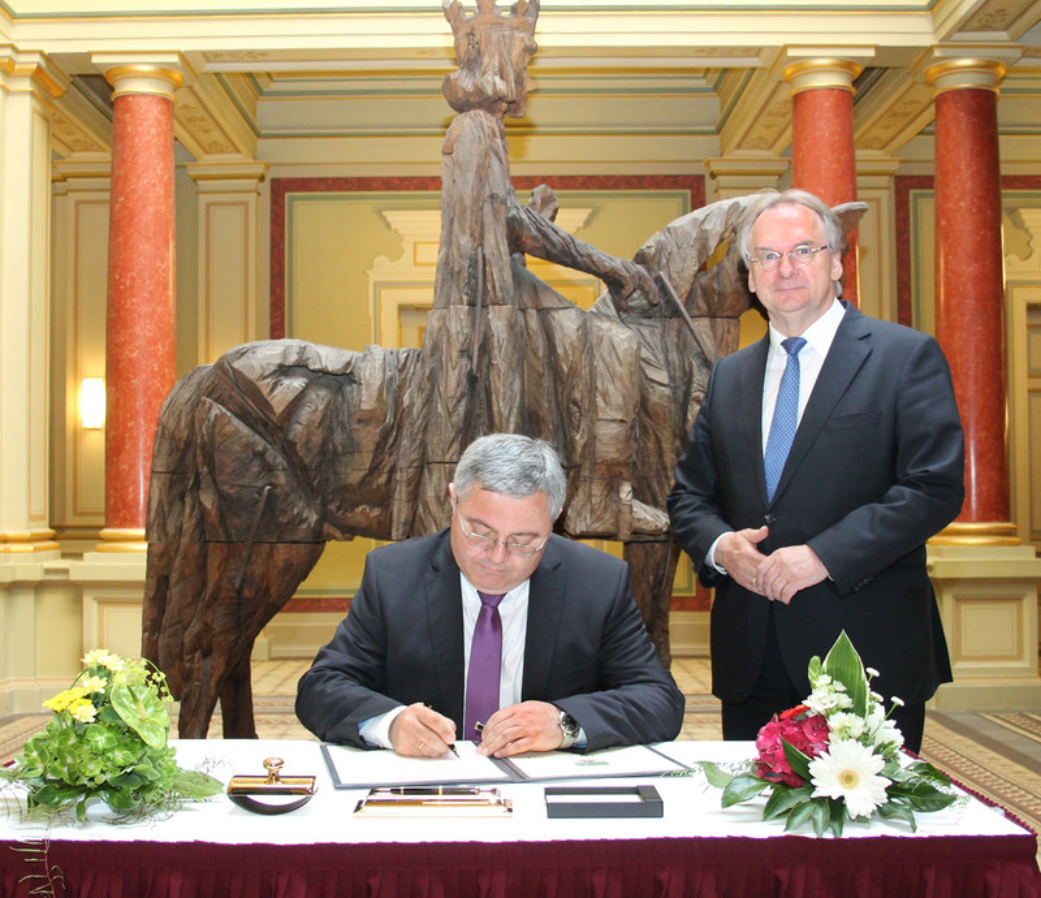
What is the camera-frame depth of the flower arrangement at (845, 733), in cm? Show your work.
Edge pixels: (720, 804), (876, 676)
Physical size across the line of sight: about 28.8 cm
Size in the image = sqrt((876 - 720)^2 + (804 - 676)^2) = 202 px
Focal length: about 1080 px
Depth = focal length * physical size / size in the image = 1080 * 28.8 / 202 = 154.0 cm
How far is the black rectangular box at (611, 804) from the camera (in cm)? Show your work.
Edge pixels: (545, 803), (663, 802)
Physical size across the line of sight: about 17.2 cm
Size in the image = sqrt((663 - 545)^2 + (803 - 802)^2) = 118 px
Depth = focal length * physical size / size in the image = 1080 * 17.2 / 118 = 157.4 cm
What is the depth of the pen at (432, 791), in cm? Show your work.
Edge pixels: (369, 791), (481, 790)
Physical size across the line of sight: about 17.2 cm
Size in the image = sqrt((481 - 369)^2 + (791 - 790)^2) = 112 px
Depth = focal length * physical size / size in the image = 1080 * 17.2 / 112 = 165.9 cm
